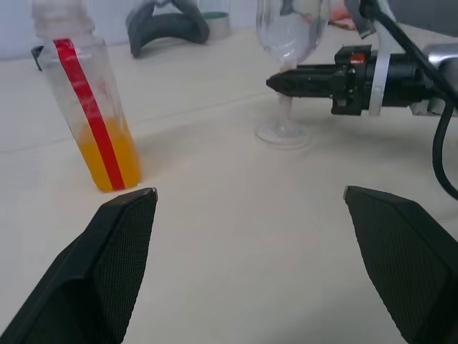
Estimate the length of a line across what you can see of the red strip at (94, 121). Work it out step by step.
True size ≈ 13.4 cm
Edges: (61, 39), (122, 188)
Size in the image = √((122 - 61)² + (188 - 39)²) = 161 px
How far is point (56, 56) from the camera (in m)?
0.193
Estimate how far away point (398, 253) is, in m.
0.073
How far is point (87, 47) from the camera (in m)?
0.200
